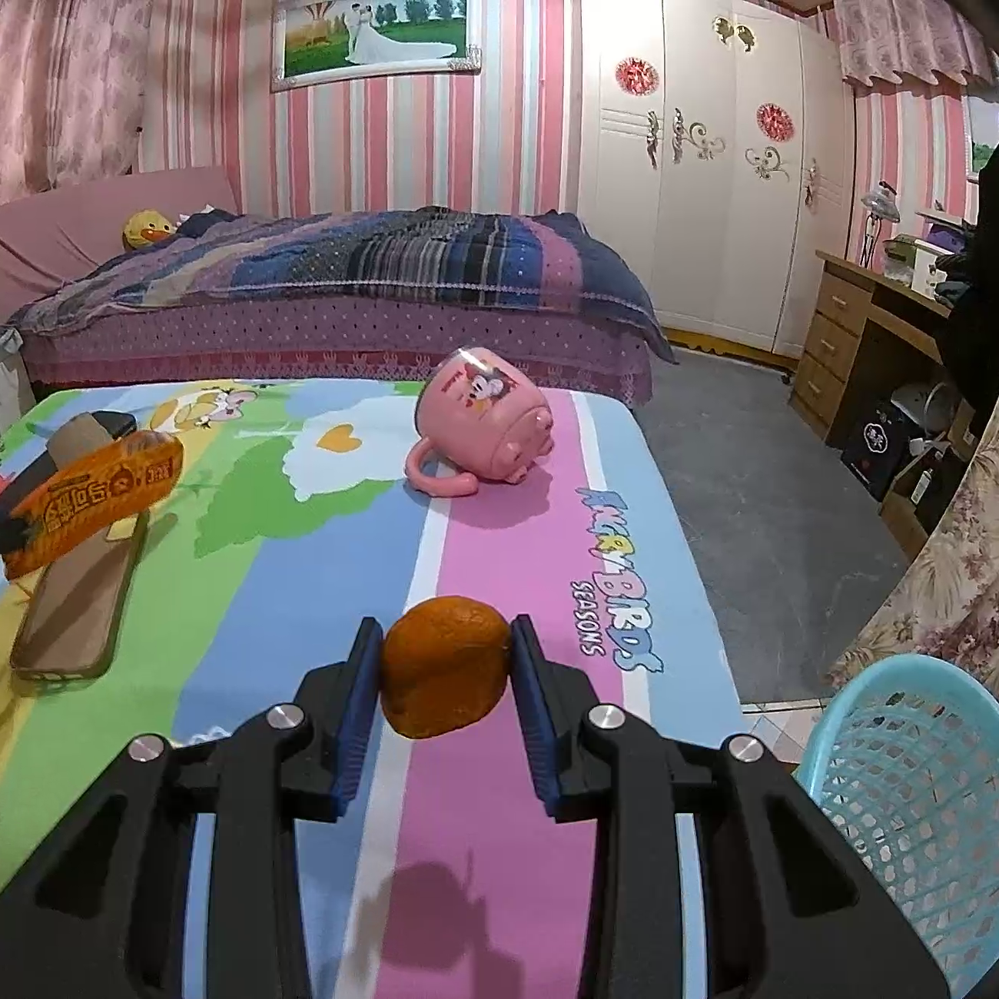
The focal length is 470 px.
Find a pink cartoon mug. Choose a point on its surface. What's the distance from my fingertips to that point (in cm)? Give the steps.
Where the fingertips would meet: pixel (446, 634), depth: about 12.9 cm
Pink cartoon mug: pixel (484, 431), depth: about 28.5 cm
Ahead = object depth - fingertip depth = 28.5 - 12.9 = 15.6 cm
Right of the fingertips: about 2.4 cm
Down from the fingertips: about -8.1 cm
Total distance = sqrt(ahead^2 + right^2 + down^2) = sqrt(15.6^2 + 2.4^2 + (-8.1)^2) = 17.7 cm
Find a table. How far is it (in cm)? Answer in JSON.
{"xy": [303, 600], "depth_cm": 23.8}
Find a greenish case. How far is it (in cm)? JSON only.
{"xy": [81, 600], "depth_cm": 22.2}
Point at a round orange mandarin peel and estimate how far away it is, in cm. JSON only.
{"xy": [446, 665], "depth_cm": 10.4}
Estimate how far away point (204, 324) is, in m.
1.070
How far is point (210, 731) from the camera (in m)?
0.174
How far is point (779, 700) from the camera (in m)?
0.666
